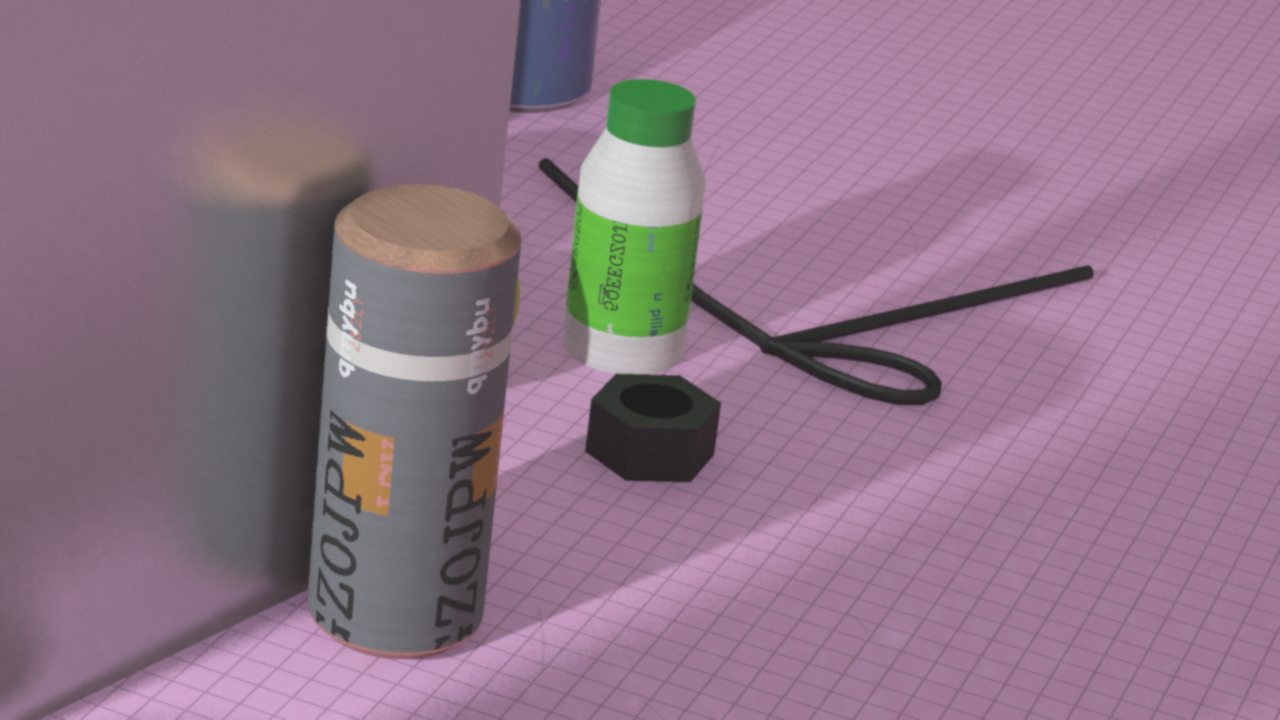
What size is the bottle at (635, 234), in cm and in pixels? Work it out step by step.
Actual span ≈ 10.4 cm
Edge pixels: (619, 372), (654, 79)
Span in pixels = √((654 − 619)² + (372 − 79)²) = 295 px
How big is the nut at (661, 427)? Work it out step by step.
Actual span ≈ 4.3 cm
Edge pixels: (588, 424), (717, 431)
Span in pixels = √((717 − 588)² + (431 − 424)²) = 129 px
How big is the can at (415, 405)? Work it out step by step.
Actual span ≈ 14.0 cm
Edge pixels: (397, 658), (431, 185)
Span in pixels = √((431 − 397)² + (658 − 185)²) = 474 px
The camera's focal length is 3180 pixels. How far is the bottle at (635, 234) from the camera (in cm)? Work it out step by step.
Depth = focal length × actual span ÷ span in pixels = 3180 × 10.4 ÷ 295 = 112.1 cm
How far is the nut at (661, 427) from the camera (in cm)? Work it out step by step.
Depth = focal length × actual span ÷ span in pixels = 3180 × 4.3 ÷ 129 = 106.0 cm
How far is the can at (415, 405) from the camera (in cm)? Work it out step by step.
Depth = focal length × actual span ÷ span in pixels = 3180 × 14.0 ÷ 474 = 93.9 cm
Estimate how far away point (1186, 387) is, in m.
1.16
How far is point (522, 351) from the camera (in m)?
1.13
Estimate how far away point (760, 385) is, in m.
1.13
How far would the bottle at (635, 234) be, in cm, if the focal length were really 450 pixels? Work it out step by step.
Depth = focal length × actual span ÷ span in pixels = 450 × 10.4 ÷ 295 = 15.9 cm
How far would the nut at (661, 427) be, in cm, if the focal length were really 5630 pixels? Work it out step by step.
Depth = focal length × actual span ÷ span in pixels = 5630 × 4.3 ÷ 129 = 187.7 cm
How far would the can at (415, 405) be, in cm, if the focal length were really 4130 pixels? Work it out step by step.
Depth = focal length × actual span ÷ span in pixels = 4130 × 14.0 ÷ 474 = 122.0 cm
